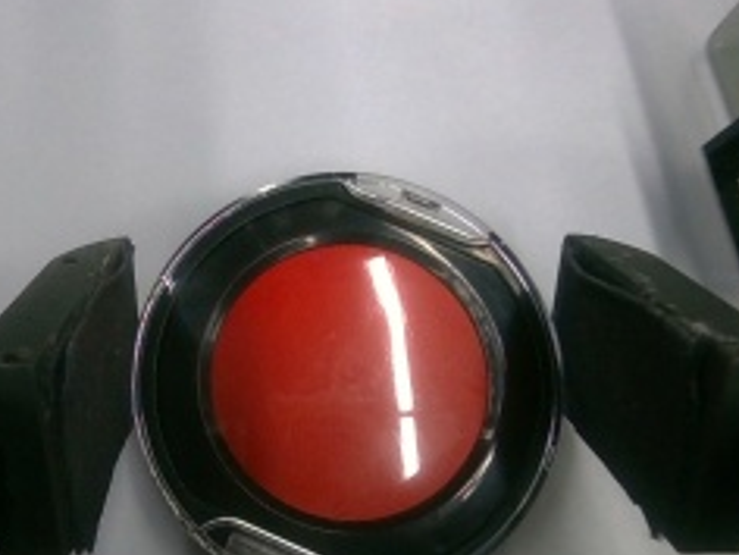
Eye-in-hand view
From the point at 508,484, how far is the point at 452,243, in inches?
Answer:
Roughly 1.3 in.
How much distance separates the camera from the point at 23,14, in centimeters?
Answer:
Roughly 12.2 cm.
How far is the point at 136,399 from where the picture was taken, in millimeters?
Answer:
Roughly 84 mm.
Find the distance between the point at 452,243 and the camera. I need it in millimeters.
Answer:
Roughly 96 mm.
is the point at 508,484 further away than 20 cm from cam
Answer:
Nope.
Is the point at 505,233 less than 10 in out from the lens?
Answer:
Yep.
